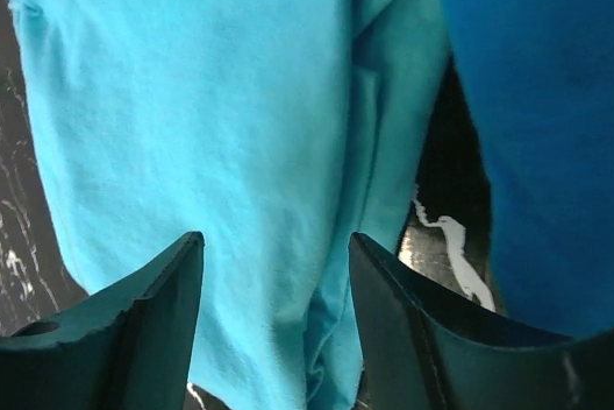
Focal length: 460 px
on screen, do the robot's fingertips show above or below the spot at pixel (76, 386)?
In the picture, the robot's fingertips are above the spot at pixel (76, 386).

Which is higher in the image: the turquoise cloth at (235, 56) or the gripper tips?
In the image, the turquoise cloth at (235, 56) appears higher than the gripper tips.

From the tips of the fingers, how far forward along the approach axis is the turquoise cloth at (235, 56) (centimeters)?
Close to 5.4 cm.

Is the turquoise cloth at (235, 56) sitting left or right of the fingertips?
Left.

